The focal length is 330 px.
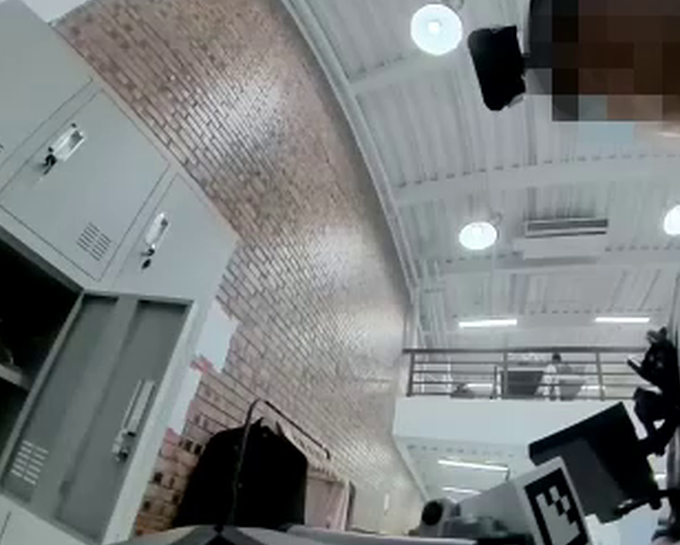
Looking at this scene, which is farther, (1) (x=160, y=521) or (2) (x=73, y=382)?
(1) (x=160, y=521)

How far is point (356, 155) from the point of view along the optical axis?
4.614 m

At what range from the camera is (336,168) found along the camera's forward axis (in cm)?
368.7

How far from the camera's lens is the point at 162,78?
1.465 metres

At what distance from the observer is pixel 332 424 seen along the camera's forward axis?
2.674 m

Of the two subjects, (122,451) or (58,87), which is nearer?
(122,451)

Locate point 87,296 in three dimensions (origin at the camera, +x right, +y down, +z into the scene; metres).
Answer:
(-0.484, 0.024, 0.529)

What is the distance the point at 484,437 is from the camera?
4.274 m

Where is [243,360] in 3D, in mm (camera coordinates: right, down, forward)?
(-487, 455, 1658)

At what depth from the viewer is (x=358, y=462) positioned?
324.0 centimetres

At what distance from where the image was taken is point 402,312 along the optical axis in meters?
5.868

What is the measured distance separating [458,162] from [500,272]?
2104 mm

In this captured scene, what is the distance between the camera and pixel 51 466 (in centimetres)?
31.1

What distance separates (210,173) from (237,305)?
71.4cm

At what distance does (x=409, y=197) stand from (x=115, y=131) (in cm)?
519.0

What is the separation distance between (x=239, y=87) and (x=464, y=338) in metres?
6.187

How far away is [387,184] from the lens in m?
5.200

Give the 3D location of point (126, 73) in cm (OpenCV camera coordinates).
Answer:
(-84.4, -95.7, 125.1)

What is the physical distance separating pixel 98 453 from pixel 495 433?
16.409ft

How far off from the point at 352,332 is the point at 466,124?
3430mm

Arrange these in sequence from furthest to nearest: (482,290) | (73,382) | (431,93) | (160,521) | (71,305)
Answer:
(482,290), (431,93), (160,521), (71,305), (73,382)

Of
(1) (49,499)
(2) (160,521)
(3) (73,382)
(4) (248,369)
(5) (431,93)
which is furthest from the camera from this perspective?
(5) (431,93)

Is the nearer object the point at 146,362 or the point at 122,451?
the point at 122,451
